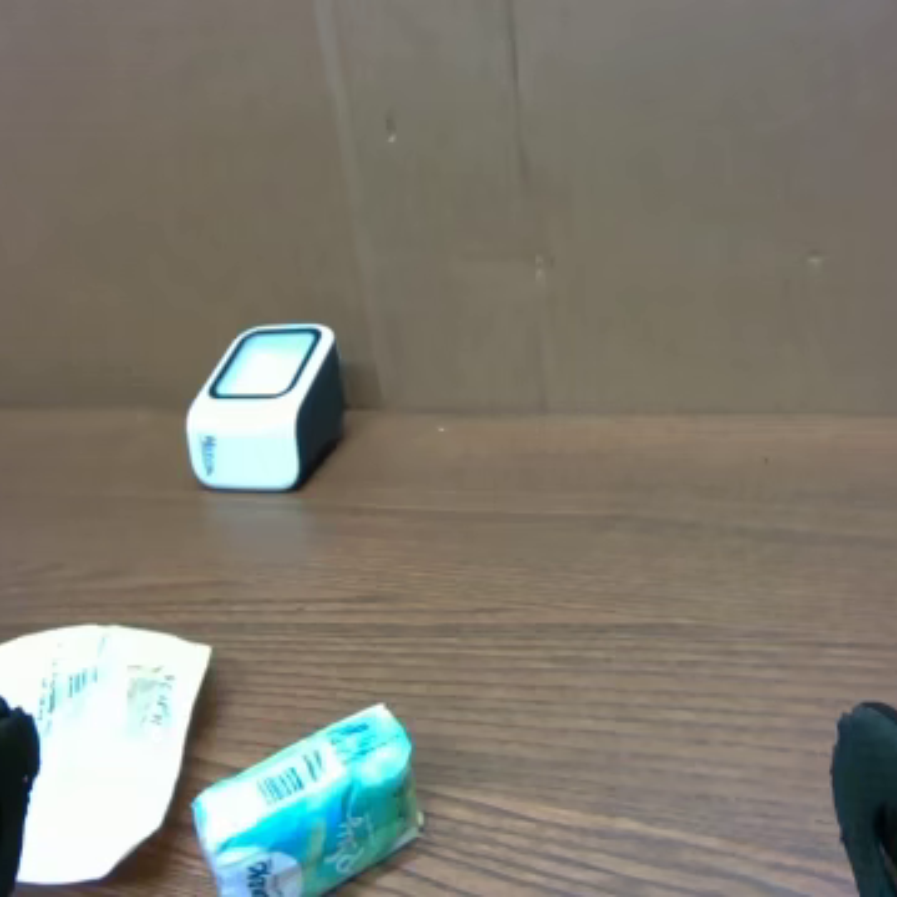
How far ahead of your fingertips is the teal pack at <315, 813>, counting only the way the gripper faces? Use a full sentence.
The teal pack at <315, 813> lies ahead of the gripper tips, along the gripper axis, by 12.2cm.
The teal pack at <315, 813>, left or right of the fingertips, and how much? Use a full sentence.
To line the gripper up with the teal pack at <315, 813>, it needs to move 4.5cm left.
